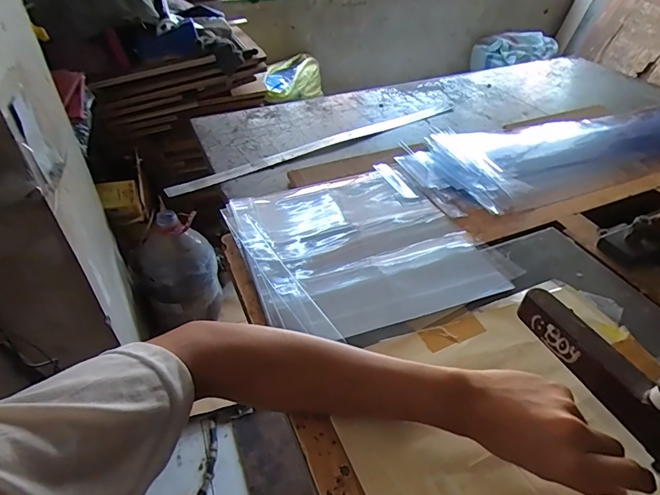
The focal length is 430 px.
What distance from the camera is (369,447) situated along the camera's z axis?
1.184 ft

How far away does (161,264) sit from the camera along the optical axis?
1.266 m

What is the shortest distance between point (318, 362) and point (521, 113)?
0.774 meters

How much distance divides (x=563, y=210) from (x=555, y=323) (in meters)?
0.330

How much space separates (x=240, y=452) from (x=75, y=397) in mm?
1025

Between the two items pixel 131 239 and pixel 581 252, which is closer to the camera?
pixel 581 252

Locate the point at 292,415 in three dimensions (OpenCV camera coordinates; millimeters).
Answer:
(-34, 150, 383)

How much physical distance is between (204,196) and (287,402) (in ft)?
4.340

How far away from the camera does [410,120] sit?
877 mm

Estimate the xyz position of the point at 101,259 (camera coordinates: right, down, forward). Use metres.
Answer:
(-0.524, 0.029, 0.984)

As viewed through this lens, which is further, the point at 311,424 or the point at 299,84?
the point at 299,84

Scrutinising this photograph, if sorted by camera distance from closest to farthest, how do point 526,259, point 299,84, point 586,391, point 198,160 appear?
point 586,391 → point 526,259 → point 198,160 → point 299,84

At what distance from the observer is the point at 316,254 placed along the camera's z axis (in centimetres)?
58.6

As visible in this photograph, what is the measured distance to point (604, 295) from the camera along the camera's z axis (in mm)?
497

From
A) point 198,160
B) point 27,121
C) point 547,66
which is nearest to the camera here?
point 27,121

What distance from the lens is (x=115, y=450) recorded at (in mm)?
297

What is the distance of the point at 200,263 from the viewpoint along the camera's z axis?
1.349 m

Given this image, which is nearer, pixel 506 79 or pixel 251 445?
pixel 506 79

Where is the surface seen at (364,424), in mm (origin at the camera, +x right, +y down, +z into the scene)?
(30, 154, 373)

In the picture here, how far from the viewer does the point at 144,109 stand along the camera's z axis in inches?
55.04

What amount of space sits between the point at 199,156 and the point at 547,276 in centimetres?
132.7

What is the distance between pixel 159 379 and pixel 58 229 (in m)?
0.553

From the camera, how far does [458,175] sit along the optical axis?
66.9 cm
